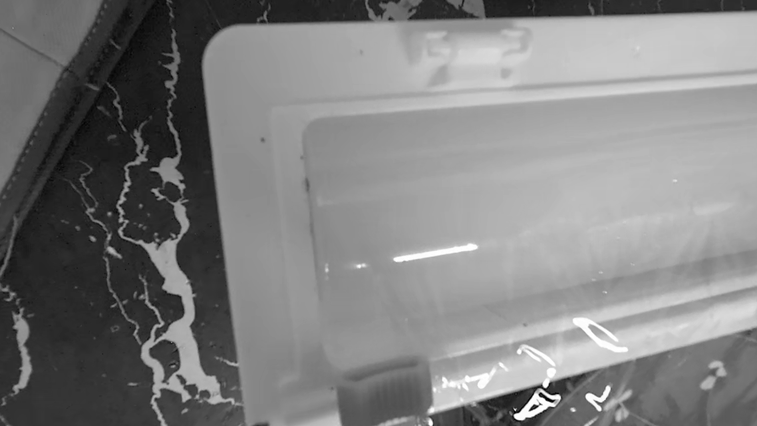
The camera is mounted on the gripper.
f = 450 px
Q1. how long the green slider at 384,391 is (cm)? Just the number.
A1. 2.2

